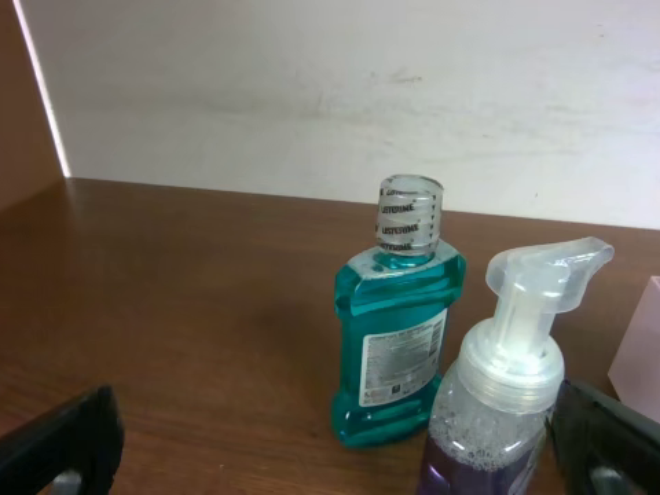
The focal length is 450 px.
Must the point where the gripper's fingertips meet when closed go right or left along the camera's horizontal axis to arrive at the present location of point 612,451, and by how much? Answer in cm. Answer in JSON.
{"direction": "right", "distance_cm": 4.7}

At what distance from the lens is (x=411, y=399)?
0.277 metres

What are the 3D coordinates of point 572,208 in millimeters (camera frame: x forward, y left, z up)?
(583, -323, 52)

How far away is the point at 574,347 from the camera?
375 mm

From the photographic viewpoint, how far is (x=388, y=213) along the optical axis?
0.215 metres

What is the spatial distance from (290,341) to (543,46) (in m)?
0.438

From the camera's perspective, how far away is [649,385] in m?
0.289

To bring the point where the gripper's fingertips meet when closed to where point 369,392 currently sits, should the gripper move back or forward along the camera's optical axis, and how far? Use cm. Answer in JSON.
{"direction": "forward", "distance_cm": 16.5}

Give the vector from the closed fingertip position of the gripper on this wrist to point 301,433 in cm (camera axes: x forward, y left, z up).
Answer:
(20.2, 2.0, -9.0)

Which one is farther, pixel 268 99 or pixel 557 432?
pixel 268 99

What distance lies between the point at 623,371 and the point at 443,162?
34.4 cm

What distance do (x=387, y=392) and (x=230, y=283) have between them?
240 mm

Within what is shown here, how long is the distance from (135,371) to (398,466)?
0.688 feet

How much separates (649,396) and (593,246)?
0.183m

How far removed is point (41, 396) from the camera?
32.5 centimetres

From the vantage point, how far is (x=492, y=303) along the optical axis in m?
0.428

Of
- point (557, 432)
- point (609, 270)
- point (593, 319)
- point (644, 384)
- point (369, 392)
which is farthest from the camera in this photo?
point (609, 270)

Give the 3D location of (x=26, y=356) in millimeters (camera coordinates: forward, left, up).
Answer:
(362, 243, -88)

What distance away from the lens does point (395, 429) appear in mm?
282

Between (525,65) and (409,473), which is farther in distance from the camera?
(525,65)

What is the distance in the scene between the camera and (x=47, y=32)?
618mm

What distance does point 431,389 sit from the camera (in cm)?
28.5

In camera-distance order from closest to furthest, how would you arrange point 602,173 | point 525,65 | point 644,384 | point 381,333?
1. point 381,333
2. point 644,384
3. point 525,65
4. point 602,173

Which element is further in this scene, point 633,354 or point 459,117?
point 459,117

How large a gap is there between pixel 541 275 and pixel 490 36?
0.447m

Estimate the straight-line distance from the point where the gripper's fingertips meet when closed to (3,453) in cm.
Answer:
5.8

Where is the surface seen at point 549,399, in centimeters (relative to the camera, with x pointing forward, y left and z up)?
(17.4, -8.7, -6.0)
